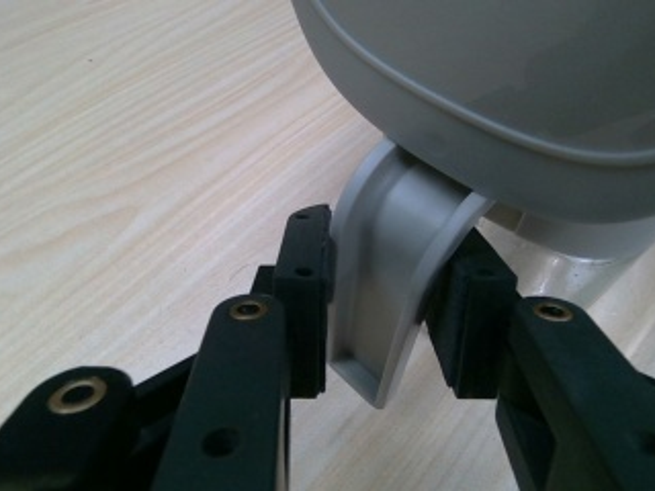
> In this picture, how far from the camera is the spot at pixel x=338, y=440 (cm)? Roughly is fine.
14 centimeters
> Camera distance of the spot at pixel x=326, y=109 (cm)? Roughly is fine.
23 centimeters
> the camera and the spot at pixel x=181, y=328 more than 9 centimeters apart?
yes
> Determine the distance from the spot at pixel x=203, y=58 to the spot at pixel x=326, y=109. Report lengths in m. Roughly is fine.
0.09 meters
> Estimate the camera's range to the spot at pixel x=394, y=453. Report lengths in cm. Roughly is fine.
13 centimeters
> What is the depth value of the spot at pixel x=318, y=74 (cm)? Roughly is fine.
25 centimeters
